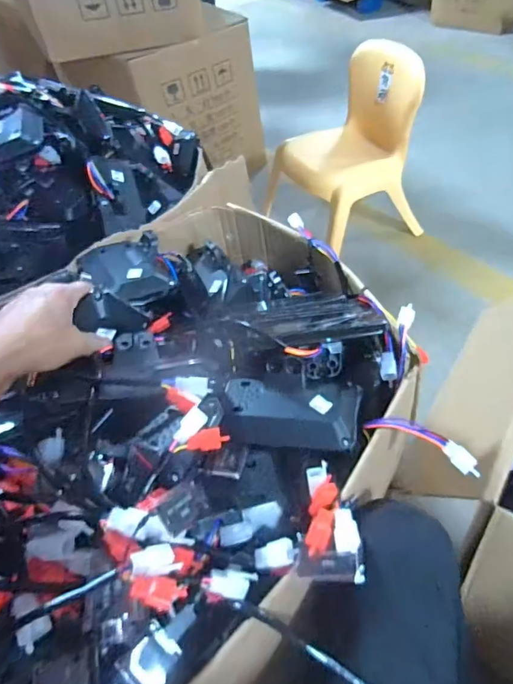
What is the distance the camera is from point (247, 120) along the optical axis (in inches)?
56.93

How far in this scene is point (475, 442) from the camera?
2.084ft

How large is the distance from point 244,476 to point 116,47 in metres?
1.242

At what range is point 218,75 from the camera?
1.318m

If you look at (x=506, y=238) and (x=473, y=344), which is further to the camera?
(x=506, y=238)

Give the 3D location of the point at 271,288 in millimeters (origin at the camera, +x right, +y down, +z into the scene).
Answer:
(24, -83, 692)

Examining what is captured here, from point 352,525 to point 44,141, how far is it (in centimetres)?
67.1

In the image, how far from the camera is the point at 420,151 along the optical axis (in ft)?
6.545

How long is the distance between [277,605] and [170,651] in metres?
0.103

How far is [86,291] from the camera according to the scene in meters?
0.504

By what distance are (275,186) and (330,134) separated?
231mm

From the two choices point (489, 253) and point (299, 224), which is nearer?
point (299, 224)

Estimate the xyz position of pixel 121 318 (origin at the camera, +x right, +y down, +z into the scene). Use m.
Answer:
(-0.146, -0.030, 0.534)

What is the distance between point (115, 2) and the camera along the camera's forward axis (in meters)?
1.123

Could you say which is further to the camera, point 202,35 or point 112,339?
point 202,35

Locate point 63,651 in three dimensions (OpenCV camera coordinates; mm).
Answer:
(-133, 216, 383)

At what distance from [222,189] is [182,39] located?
72.1cm

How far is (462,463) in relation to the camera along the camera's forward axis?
0.432 metres

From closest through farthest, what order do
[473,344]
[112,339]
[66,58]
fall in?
[112,339] < [473,344] < [66,58]

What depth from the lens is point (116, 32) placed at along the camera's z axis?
3.869ft

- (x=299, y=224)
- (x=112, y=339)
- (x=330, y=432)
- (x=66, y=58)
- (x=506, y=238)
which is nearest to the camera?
(x=330, y=432)

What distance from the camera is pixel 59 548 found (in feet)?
1.326

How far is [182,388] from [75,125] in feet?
1.698
